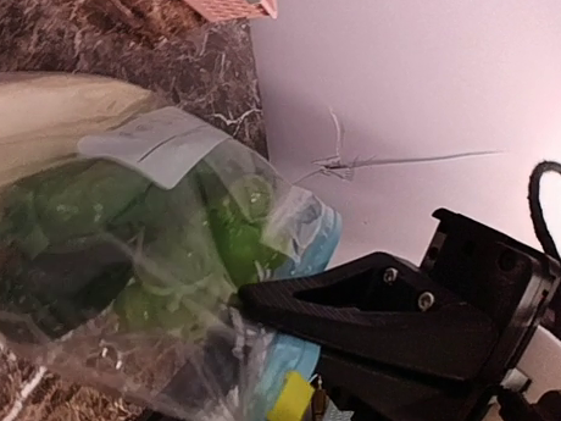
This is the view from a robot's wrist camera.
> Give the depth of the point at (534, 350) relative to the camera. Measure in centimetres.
12.5
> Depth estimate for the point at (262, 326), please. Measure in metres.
0.113
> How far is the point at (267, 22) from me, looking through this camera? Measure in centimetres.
70.1
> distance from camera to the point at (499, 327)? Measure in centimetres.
12.1
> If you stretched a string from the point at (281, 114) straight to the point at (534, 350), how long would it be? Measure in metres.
0.649
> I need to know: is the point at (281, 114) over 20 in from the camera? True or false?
true
